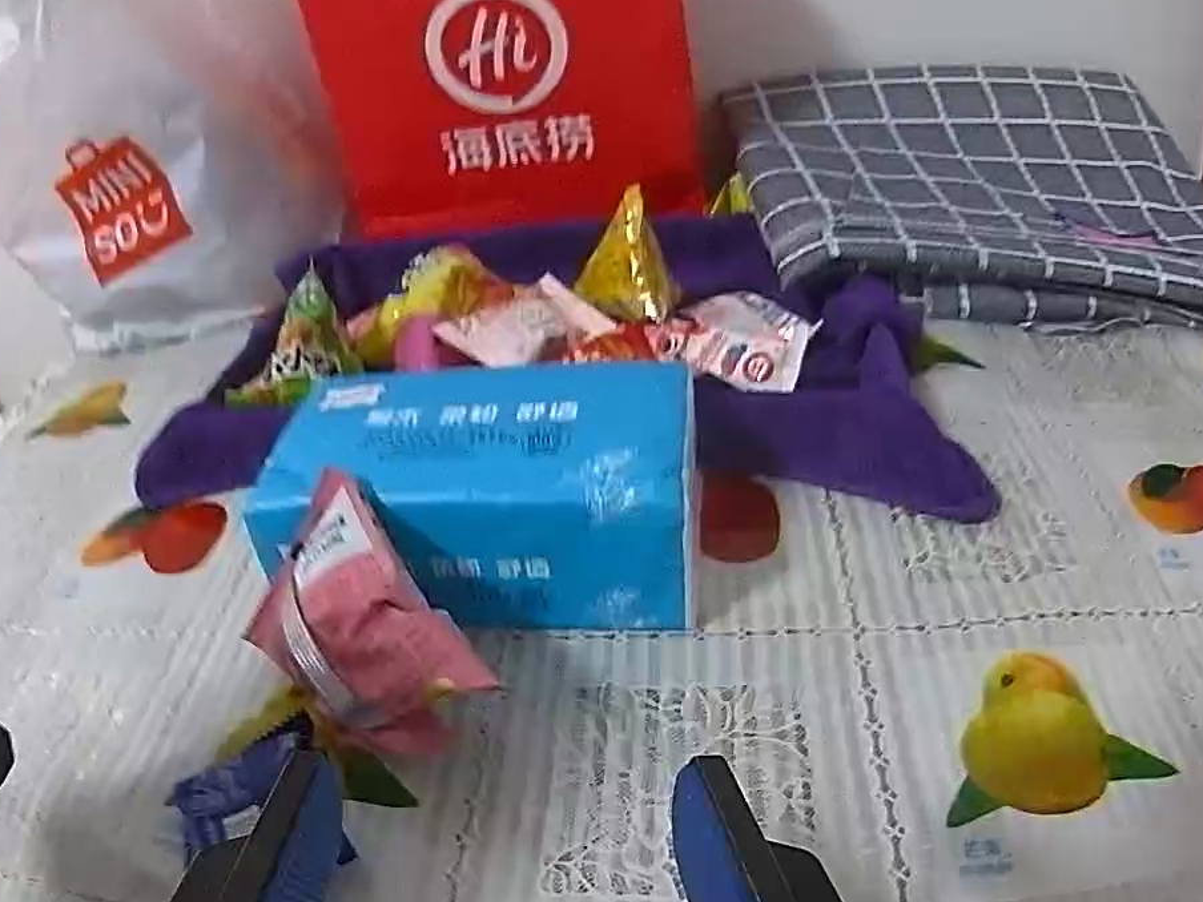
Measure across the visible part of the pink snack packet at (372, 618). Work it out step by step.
Physical span ≈ 4.6 cm
Edges: (305, 689), (411, 579)
Apparent span = √((411 − 305)² + (689 − 579)²) = 153 px
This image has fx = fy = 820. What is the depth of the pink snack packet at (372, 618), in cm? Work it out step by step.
Depth = focal length × physical span / apparent span = 820 × 4.6 / 153 = 24.7 cm
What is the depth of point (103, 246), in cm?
49.5
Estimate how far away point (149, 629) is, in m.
0.326
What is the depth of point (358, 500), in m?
0.259
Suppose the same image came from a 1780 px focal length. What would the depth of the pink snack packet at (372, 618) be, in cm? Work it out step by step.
Depth = focal length × physical span / apparent span = 1780 × 4.6 / 153 = 53.5 cm
